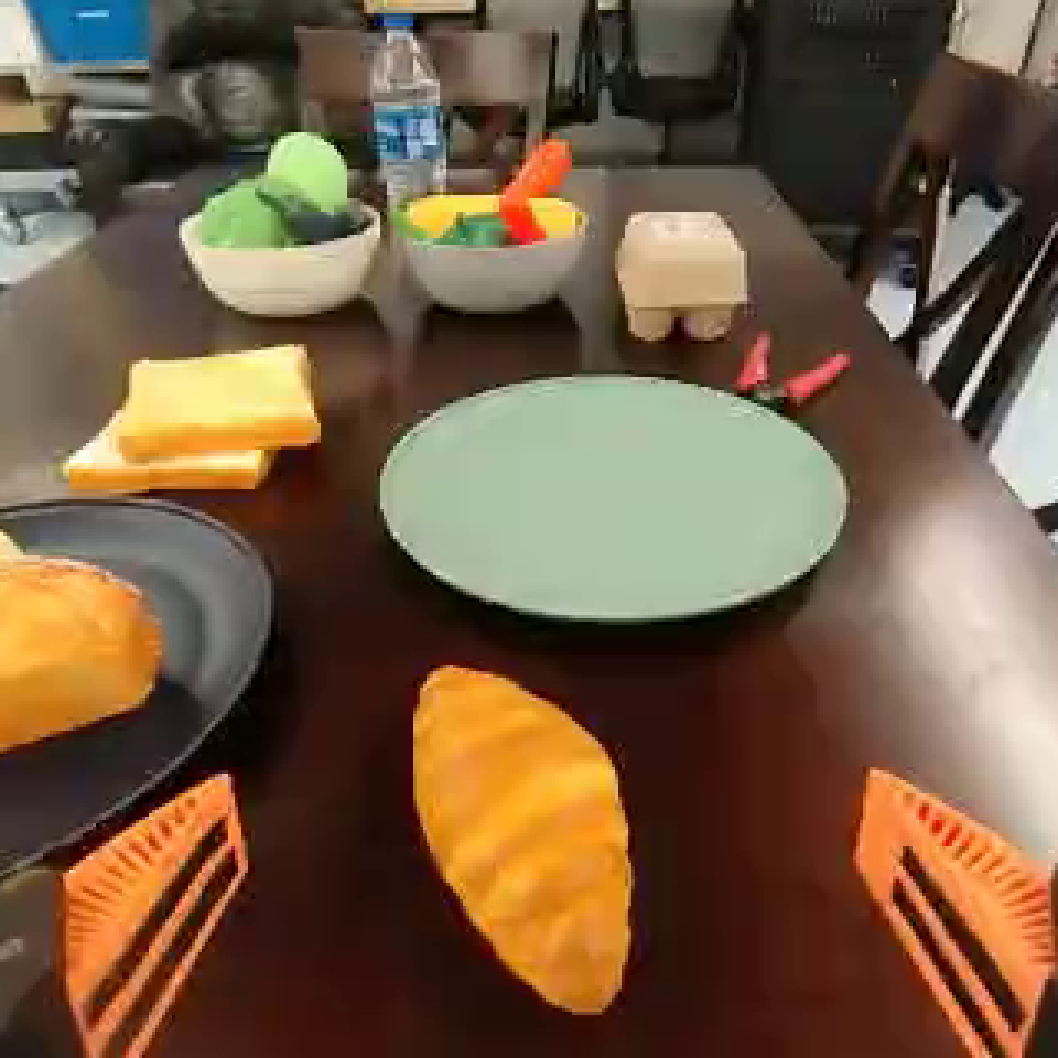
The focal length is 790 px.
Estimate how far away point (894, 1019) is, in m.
0.237
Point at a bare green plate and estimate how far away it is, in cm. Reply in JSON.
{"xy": [616, 500], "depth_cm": 45.1}
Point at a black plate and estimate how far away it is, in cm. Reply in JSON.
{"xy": [213, 682], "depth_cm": 33.6}
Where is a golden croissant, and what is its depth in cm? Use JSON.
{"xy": [527, 838], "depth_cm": 24.0}
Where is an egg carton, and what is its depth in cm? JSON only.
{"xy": [682, 272], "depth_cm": 60.4}
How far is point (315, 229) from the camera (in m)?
0.639
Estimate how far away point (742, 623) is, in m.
0.378
